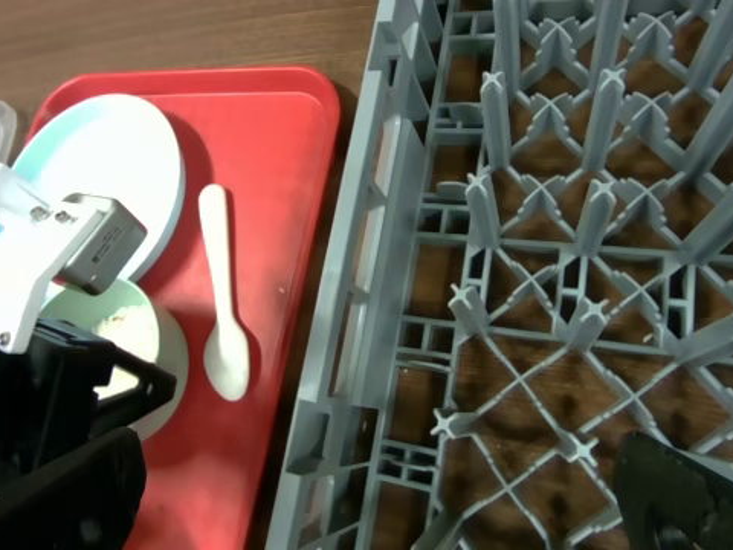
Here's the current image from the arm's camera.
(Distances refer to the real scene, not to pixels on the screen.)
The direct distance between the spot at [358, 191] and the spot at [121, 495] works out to 0.168 metres.
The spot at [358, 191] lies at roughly 0.231 metres from the camera.
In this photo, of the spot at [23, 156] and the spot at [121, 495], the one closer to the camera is the spot at [121, 495].
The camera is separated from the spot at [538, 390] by 0.266 metres.
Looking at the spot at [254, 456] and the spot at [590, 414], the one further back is the spot at [254, 456].
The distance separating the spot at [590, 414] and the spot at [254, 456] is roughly 0.199 metres.
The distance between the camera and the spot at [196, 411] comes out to 0.332 metres.
